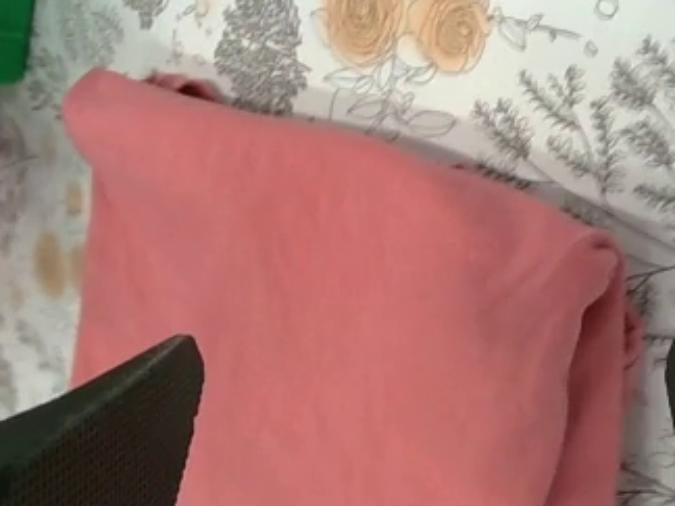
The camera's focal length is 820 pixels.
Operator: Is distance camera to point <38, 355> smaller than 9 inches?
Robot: No
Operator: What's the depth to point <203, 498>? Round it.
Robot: Point <203, 498> sits about 13 inches away.
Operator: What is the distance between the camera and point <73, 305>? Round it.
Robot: The depth is 19 inches.
